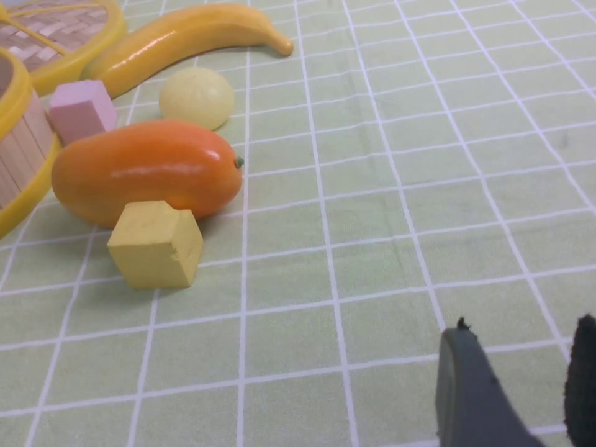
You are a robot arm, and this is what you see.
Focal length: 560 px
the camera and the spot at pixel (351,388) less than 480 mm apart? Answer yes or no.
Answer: yes
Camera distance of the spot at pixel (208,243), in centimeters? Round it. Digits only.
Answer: 31
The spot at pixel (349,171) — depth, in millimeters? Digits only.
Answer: 341
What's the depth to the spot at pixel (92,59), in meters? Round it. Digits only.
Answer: 0.46
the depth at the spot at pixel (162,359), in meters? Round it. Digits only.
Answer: 0.26
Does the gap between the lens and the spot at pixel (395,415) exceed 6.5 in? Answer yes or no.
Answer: yes
